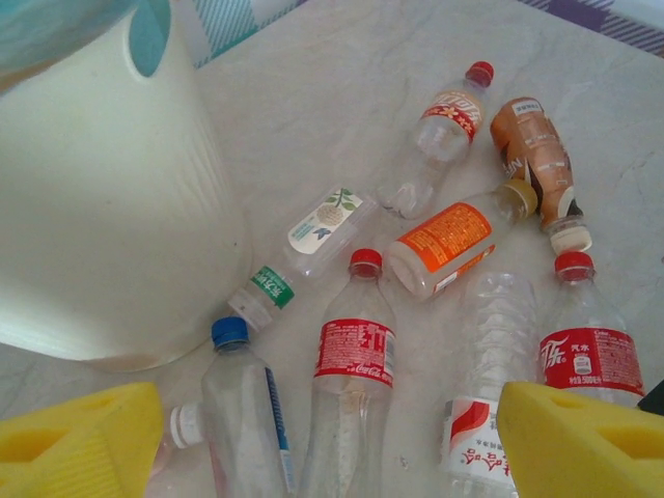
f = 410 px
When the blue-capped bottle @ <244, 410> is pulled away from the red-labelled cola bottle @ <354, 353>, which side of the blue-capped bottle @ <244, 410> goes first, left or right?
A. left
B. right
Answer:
A
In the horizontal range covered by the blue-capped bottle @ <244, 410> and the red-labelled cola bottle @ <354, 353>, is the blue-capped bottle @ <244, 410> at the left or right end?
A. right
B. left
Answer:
B
